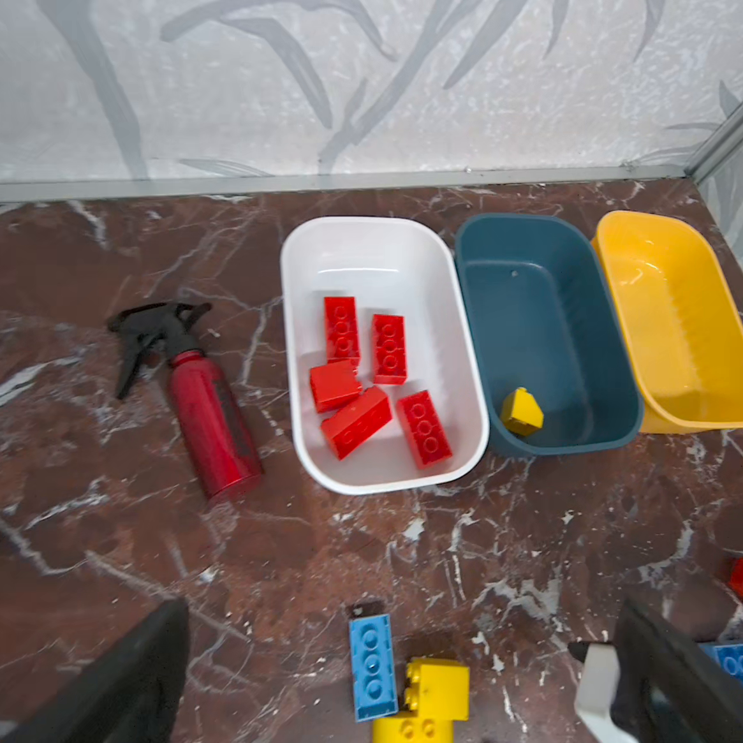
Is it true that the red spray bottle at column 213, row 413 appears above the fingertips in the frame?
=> yes
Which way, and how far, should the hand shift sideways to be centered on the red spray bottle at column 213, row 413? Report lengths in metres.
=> 0.146 to the left
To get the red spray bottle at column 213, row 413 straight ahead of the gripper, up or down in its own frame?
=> down
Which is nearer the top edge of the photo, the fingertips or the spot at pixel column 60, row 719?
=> the fingertips
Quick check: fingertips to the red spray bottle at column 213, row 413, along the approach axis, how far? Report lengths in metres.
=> 0.235
